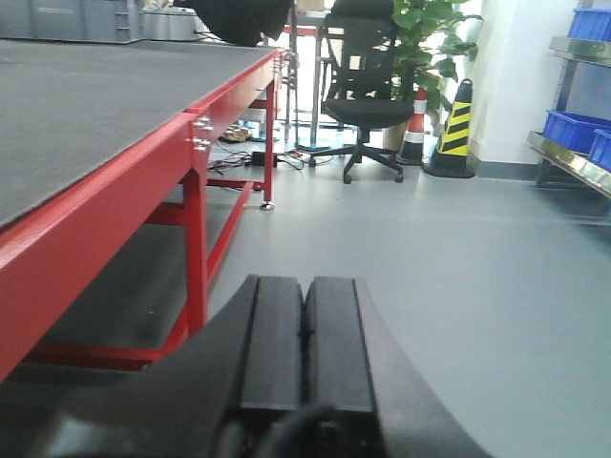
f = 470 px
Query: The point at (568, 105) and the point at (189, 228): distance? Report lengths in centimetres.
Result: 275.6 centimetres.
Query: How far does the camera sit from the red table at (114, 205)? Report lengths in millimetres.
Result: 561 millimetres.
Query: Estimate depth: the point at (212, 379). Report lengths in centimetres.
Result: 8.1 centimetres.
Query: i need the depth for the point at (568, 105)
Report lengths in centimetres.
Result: 290.7 centimetres.
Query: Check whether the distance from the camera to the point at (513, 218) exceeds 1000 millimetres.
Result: Yes.
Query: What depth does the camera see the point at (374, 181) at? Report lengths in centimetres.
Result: 298.2 centimetres.
